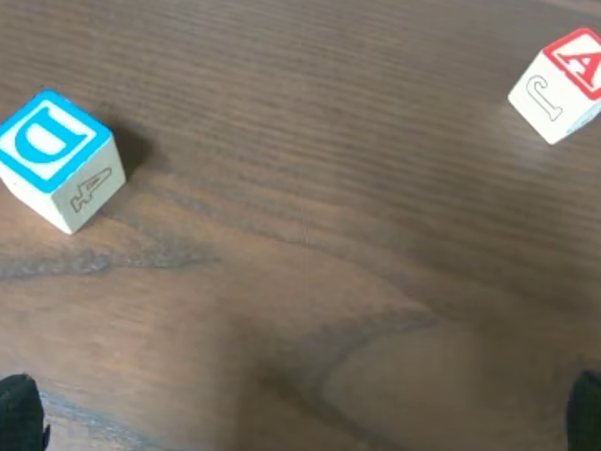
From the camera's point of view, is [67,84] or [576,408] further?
[67,84]

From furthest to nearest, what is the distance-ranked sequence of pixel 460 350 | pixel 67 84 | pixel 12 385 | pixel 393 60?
pixel 393 60
pixel 67 84
pixel 460 350
pixel 12 385

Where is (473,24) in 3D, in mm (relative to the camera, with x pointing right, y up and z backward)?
(82, 96, -255)

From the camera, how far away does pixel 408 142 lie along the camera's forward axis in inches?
8.68

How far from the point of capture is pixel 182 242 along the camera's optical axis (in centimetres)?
19.0

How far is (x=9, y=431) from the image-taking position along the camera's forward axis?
8.8 cm

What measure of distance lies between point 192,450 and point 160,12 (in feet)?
0.584

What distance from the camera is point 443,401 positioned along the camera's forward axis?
0.178 meters

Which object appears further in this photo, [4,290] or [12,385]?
[4,290]

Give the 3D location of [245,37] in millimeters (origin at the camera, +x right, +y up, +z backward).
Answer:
(-24, 82, -234)

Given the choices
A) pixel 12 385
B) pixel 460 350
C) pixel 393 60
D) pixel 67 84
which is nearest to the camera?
pixel 12 385

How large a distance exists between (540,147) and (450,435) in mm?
126

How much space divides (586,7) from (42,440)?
29.8cm

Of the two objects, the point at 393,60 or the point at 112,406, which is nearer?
the point at 112,406

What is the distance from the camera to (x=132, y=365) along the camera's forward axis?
0.171 m

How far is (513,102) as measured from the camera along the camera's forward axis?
23.4cm

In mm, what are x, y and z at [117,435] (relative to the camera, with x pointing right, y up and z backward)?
(-55, -63, -162)

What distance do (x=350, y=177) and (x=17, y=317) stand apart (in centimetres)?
12.6

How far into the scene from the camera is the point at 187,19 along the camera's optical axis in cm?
23.4

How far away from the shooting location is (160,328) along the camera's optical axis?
0.579 ft

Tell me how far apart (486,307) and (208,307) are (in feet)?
0.323

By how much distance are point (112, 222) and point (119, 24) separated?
93mm

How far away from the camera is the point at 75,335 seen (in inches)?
6.78
